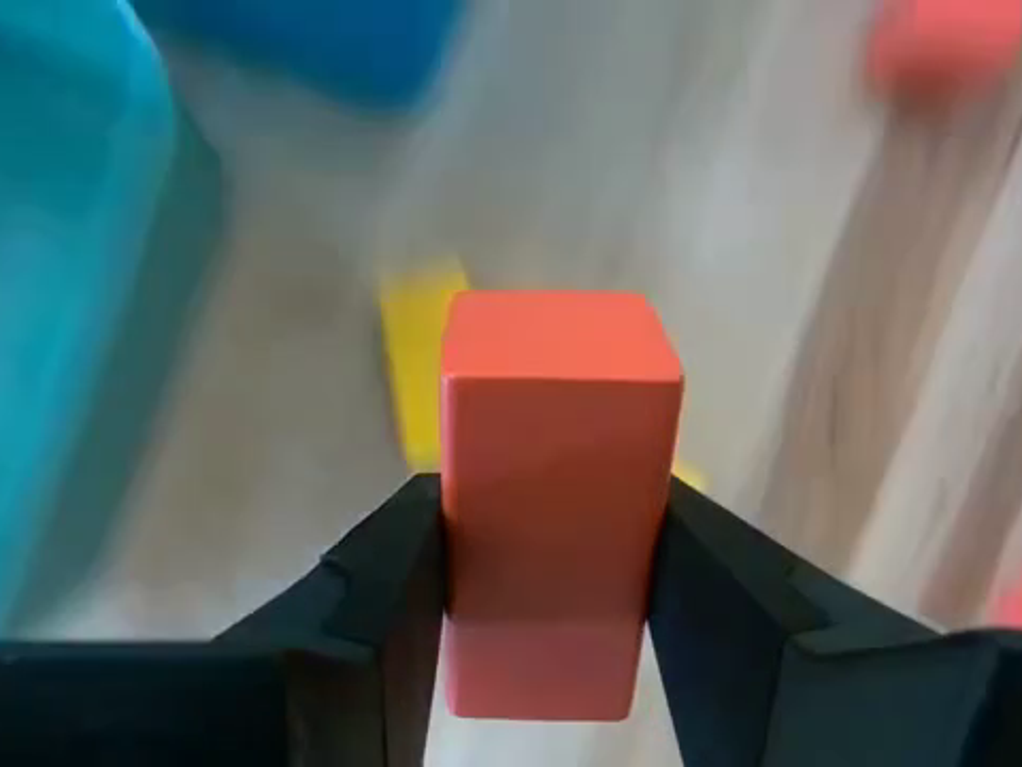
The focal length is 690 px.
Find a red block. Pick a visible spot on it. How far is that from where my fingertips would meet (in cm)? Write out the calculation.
Where the fingertips would meet: pixel (543, 510), depth ≈ 11.0 cm
Red block: pixel (563, 371), depth ≈ 8.0 cm
Forward = object depth - fingertip depth = 8.0 - 11.0 = -3.0 cm
Right of the fingertips ≈ 0.0 cm
Down from the fingertips ≈ -2.1 cm
Distance = sqrt(forward^2 + right^2 + down^2) = sqrt((-3.0)^2 + 0.0^2 + (-2.1)^2) = 3.7 cm
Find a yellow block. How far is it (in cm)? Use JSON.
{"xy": [416, 297], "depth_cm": 22.3}
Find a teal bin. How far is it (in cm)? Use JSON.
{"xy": [9, 171], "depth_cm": 23.8}
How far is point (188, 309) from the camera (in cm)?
23.5
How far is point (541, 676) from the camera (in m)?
0.099
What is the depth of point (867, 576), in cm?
22.3
